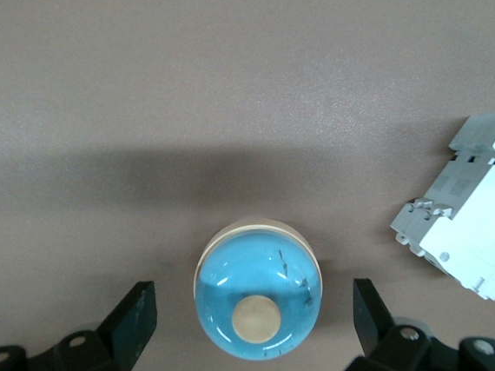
Please report the left/right offset of the white circuit breaker @ <483, 215> from the gripper. (in cm) No need to be exact.
Answer:
10 right
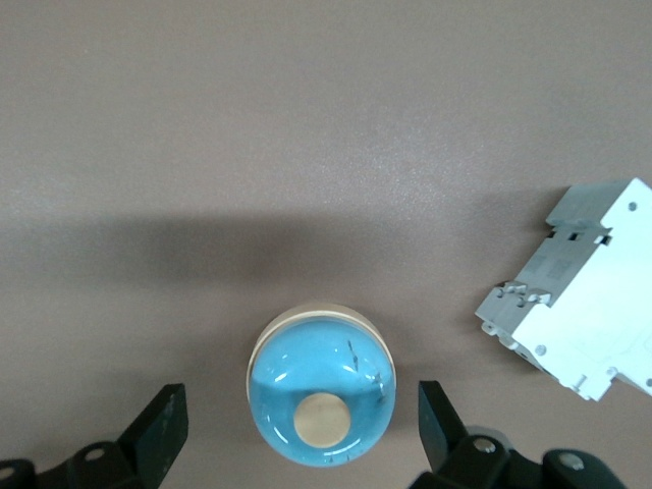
Please report the left/right offset of the white plastic circuit breaker @ <581, 307> from the gripper. (in cm) No need to be exact.
Answer:
10 right
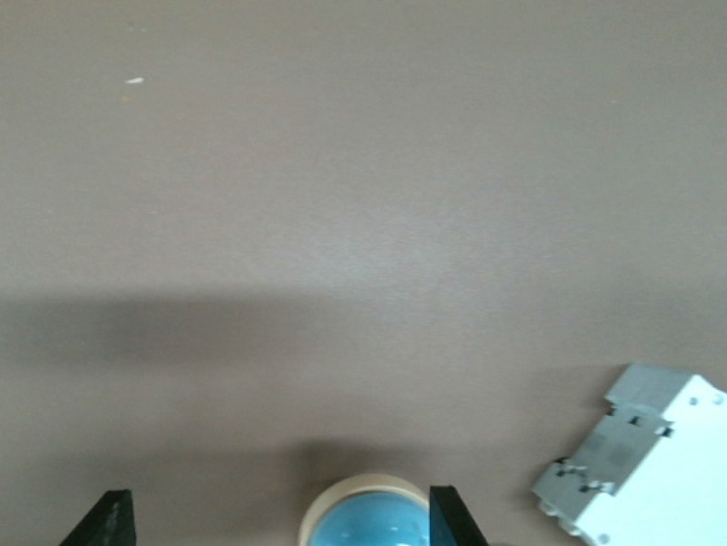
Please report the left/right offset of the grey-white breaker from the gripper. (in cm) No need to be exact.
Answer:
13 right
